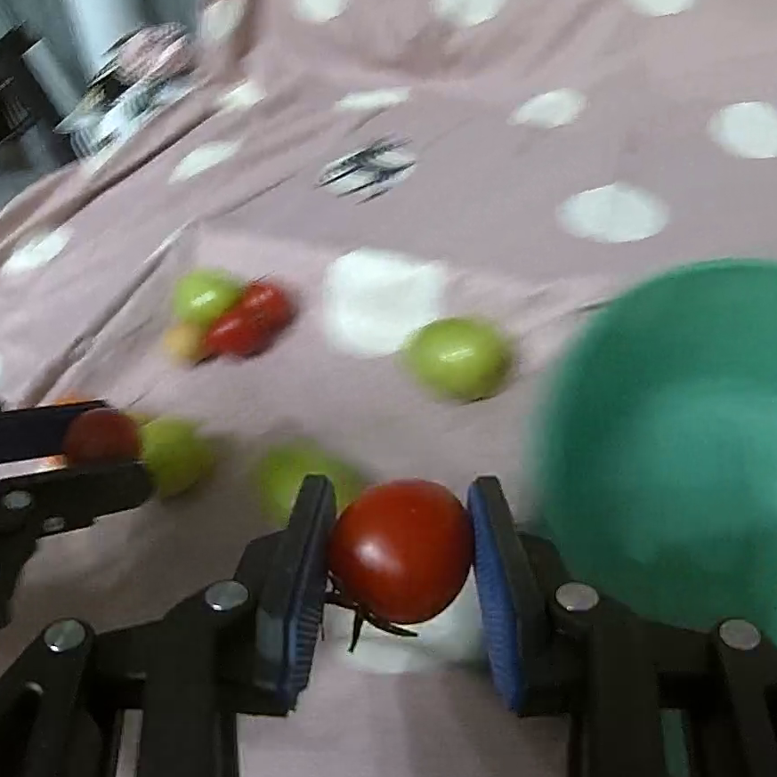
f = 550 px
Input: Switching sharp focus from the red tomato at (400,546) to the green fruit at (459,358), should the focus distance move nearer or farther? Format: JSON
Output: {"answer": "farther"}
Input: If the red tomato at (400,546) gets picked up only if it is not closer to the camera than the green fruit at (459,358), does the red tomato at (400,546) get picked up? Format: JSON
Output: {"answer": "no"}
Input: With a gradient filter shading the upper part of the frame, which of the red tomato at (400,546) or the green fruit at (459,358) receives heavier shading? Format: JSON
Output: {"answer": "the green fruit"}
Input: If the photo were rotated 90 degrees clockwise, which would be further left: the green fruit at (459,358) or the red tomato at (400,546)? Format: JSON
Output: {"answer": "the red tomato"}
